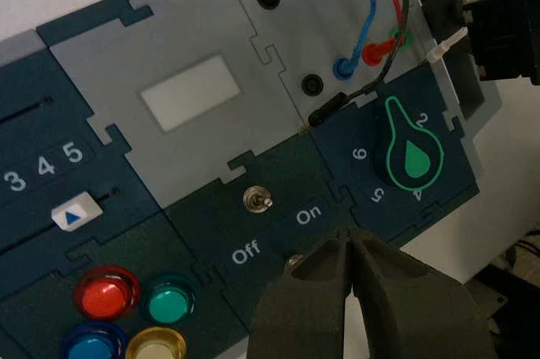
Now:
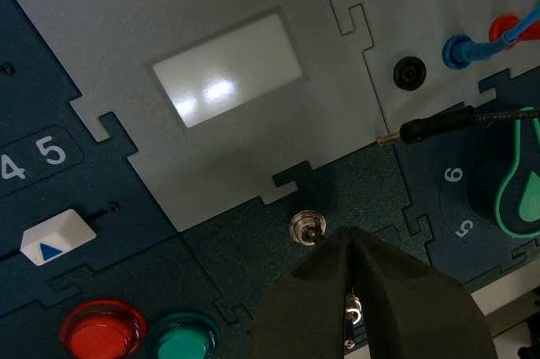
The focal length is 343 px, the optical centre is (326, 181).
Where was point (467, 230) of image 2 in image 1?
[380, 196]
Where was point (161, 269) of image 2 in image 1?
[150, 239]
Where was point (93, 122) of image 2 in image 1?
[101, 131]
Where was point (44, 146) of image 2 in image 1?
[68, 149]
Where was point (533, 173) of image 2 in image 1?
[408, 141]
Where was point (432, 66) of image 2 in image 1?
[327, 79]
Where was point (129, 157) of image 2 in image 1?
[125, 154]
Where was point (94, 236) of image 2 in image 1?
[101, 211]
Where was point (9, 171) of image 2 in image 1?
[44, 168]
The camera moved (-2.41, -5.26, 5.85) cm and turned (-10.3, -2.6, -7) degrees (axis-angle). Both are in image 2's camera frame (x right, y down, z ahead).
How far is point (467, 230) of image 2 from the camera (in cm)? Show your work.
Match in image 1: (380, 196)
Lens distortion: small
Without the rotation = (380, 196) rotated by (10.3, 2.6, 7) degrees = (398, 142)
Disparity in y = 142 − 230 = -88 px
Pixels from centre = 142 − 181 = -39 px
Depth = (focal length × move down − pixels from centre × move ahead) ÷ disparity = (343 × (-5.26) − (-39) × 5.85) ÷ (-88) = (-1804.18 − (-228.15)) ÷ (-88) = -1576.03 ÷ (-88) = 17.9 cm
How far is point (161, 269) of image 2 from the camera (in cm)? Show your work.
Match in image 1: (150, 239)
Lens distortion: small
Without the rotation = (150, 239) rotated by (10.3, 2.6, 7) degrees = (169, 156)
Disparity in y = 156 − 269 = -113 px
Pixels from centre = 156 − 181 = -25 px
Depth = (focal length × move down − pixels from centre × move ahead) ÷ disparity = (343 × (-5.26) − (-25) × 5.85) ÷ (-113) = (-1804.18 − (-146.25)) ÷ (-113) = -1657.93 ÷ (-113) = 14.7 cm
